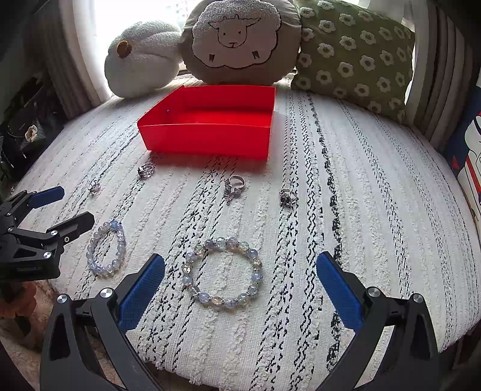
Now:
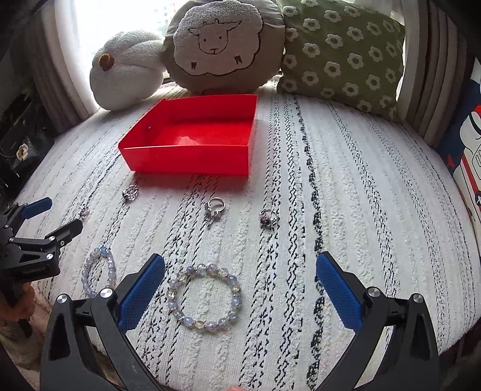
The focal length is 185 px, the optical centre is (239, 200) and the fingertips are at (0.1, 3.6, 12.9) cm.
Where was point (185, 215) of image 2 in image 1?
[204, 191]
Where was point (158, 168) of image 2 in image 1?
[176, 147]
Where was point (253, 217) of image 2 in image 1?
[272, 196]
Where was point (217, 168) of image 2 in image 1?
[237, 149]
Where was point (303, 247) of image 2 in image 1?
[321, 226]
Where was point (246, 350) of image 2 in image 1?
[265, 330]
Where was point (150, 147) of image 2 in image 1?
[170, 125]
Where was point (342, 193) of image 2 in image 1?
[356, 180]
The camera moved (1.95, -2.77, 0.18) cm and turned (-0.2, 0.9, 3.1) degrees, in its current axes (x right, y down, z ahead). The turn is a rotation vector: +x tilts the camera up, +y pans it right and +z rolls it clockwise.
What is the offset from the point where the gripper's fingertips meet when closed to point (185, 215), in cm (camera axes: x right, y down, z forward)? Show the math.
Match in image 1: (204, 191)
Lens distortion: small
Corrected for the turn = (204, 191) rotated by (0.2, -0.9, -3.1) degrees = (201, 192)
Parallax in y = 192 − 215 = -23 px
Pixels from centre = 192 − 200 = -8 px
Depth = (focal length × move down − pixels from centre × move ahead) ÷ parallax = (185 × (-2.77) − (-8) × 0.18) ÷ (-23) = (-512.45 − (-1.44)) ÷ (-23) = -511.01 ÷ (-23) = 22.2 cm
Right of the camera ≈ -6.7 cm
Down from the camera ≈ 1.9 cm
From the fingertips = (right, down, depth) − fingertips = (-6.7, 1.9, 22.2) − (0.1, 3.6, 12.9) = (-6.8, -1.7, 9.3) cm
Would closing now pinch that exact spot? no
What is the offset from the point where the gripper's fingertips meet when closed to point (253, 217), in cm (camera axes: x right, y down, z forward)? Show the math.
Match in image 1: (272, 196)
Lens distortion: small
Corrected for the turn = (272, 196) rotated by (0.2, -0.9, -3.1) degrees = (269, 194)
Parallax in y = 194 − 217 = -23 px
Pixels from centre = 194 − 200 = -6 px
Depth = (focal length × move down − pixels from centre × move ahead) ÷ parallax = (185 × (-2.77) − (-6) × 0.18) ÷ (-23) = (-512.45 − (-1.08)) ÷ (-23) = -511.37 ÷ (-23) = 22.2 cm
Right of the camera ≈ 1.7 cm
Down from the camera ≈ 2.2 cm
From the fingertips = (right, down, depth) − fingertips = (1.7, 2.2, 22.2) − (0.1, 3.6, 12.9) = (1.6, -1.4, 9.3) cm
Would closing now pinch that exact spot? no
